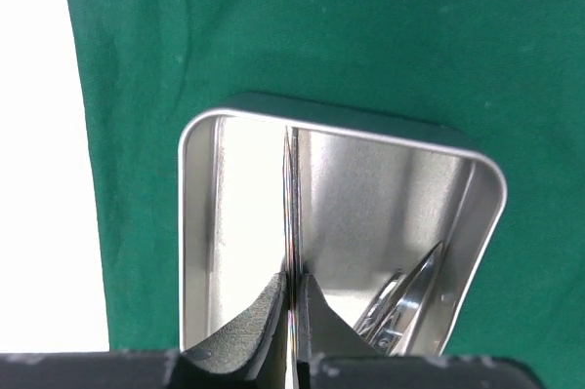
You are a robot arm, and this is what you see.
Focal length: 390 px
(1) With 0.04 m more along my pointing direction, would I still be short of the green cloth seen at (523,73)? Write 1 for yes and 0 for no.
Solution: 0
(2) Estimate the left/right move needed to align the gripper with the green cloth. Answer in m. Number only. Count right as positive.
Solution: 0.065
